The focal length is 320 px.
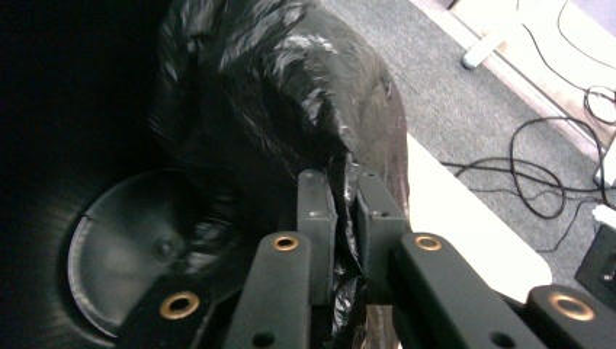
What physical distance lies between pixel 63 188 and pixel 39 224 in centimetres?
4.1

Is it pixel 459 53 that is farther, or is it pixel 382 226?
pixel 459 53

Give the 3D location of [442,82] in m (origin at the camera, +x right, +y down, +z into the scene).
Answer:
(0.597, -0.406, 1.392)

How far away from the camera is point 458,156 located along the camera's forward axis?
1.274m

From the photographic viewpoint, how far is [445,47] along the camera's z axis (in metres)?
1.472

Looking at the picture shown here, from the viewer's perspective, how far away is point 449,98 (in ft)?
4.492

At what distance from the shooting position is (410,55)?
1.405m

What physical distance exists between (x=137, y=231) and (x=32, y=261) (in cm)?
9.3

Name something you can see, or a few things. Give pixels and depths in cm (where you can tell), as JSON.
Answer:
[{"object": "bucket floor", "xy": [124, 255], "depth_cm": 34.7}, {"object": "bag", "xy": [291, 95]}]

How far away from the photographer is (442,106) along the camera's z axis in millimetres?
1343

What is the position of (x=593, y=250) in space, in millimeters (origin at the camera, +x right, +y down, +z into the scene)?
(1149, 309, 1261)

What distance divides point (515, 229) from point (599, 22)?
1423mm

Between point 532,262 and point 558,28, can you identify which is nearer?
point 532,262

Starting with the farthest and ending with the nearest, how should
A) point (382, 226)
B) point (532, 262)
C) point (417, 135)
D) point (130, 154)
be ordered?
point (417, 135) > point (532, 262) > point (130, 154) > point (382, 226)

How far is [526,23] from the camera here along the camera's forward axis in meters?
1.661

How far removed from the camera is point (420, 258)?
0.064m

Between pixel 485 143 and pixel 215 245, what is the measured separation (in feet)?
4.299

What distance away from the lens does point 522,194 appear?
128.0 cm
